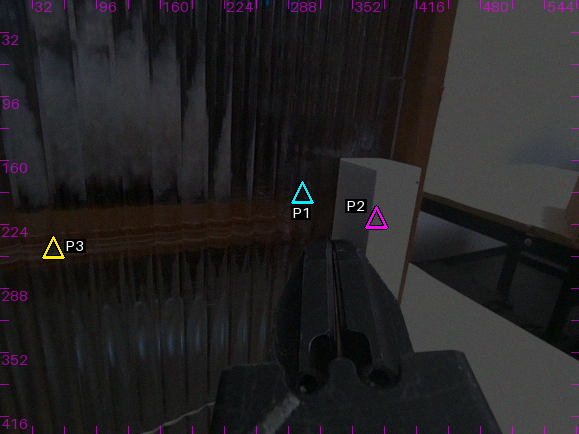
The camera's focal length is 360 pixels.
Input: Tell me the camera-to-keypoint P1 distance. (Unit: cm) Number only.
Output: 12.8
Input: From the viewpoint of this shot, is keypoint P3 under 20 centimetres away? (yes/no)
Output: Yes
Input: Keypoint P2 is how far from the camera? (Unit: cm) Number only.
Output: 11.7
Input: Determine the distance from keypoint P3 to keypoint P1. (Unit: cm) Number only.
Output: 8.3
